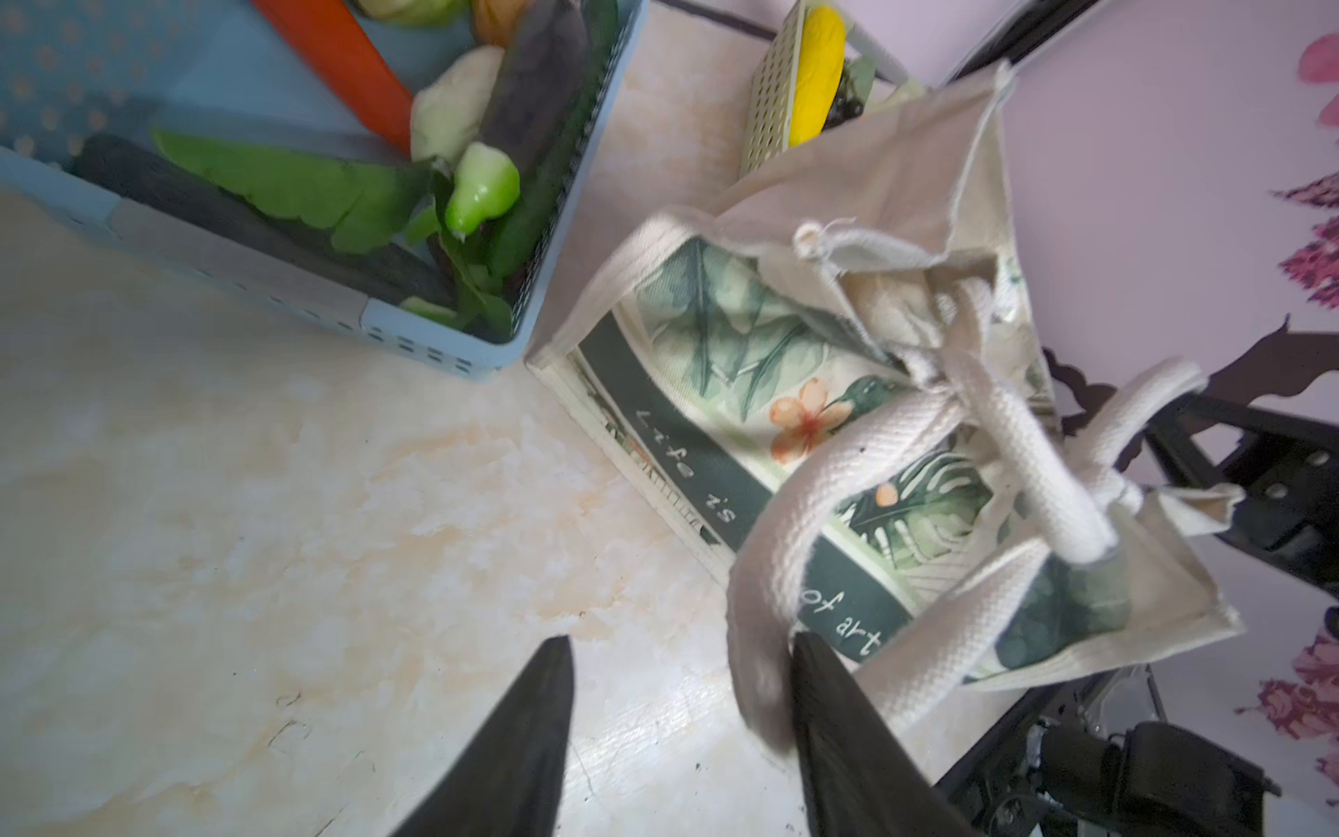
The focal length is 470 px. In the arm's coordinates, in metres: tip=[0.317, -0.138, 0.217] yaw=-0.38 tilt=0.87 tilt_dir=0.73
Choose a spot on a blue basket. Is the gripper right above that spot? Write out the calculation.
Blue basket: at (211, 82)
Where the gripper would land: (673, 668)
Error right in the image ≈ -0.171 m
Error up in the image ≈ 0.239 m
Image right, in the arm's axes = (cos(yaw), sin(yaw)) = (cos(-0.38), sin(-0.38)) = (0.929, -0.371)
Image up, in the arm's axes = (-sin(yaw), cos(yaw)) = (0.371, 0.929)
Move = error right × image right + error up × image up = -0.171 × (0.929, -0.371) + 0.239 × (0.371, 0.929) = (-0.070, 0.285) m
Target = tip + move = (0.317, -0.138) + (-0.070, 0.285) = (0.247, 0.147) m
Length of the move = √((-0.070)² + 0.285²) = 0.293 m
Lined up (within 0.02 m)? 0.293 ≥ 0.02, so no
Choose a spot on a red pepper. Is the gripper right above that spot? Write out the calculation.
Red pepper: at (318, 27)
Where the gripper would land: (673, 668)
Error right in the image ≈ -0.126 m
Error up in the image ≈ 0.267 m
Image right, in the arm's axes = (cos(yaw), sin(yaw)) = (cos(-0.38), sin(-0.38)) = (0.929, -0.371)
Image up, in the arm's axes = (-sin(yaw), cos(yaw)) = (0.371, 0.929)
Move = error right × image right + error up × image up = -0.126 × (0.929, -0.371) + 0.267 × (0.371, 0.929) = (-0.018, 0.295) m
Target = tip + move = (0.317, -0.138) + (-0.018, 0.295) = (0.299, 0.157) m
Length of the move = √((-0.018)² + 0.295²) = 0.296 m
Lined up (within 0.02 m)? 0.296 ≥ 0.02, so no
